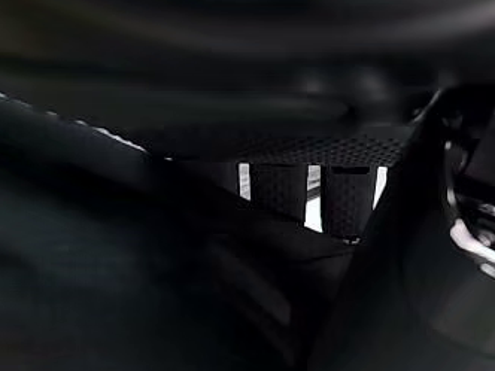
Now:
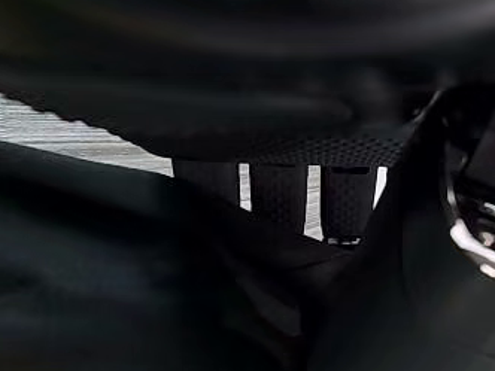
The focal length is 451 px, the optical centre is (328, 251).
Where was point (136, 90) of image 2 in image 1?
on the gripper
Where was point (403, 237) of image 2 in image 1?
on the gripper
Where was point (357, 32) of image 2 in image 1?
on the gripper
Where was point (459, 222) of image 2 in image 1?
on the gripper
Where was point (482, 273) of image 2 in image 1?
on the gripper
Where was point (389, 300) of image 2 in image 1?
on the gripper
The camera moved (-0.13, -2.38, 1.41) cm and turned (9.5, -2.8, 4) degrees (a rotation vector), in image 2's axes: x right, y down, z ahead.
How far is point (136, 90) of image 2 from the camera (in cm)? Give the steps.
Same point in image 1: it moves with the camera, so can't triangulate
Depth by eye ≈ 6.1 cm
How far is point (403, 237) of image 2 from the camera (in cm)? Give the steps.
Same point in image 1: it moves with the camera, so can't triangulate
Depth by eye ≈ 7.1 cm
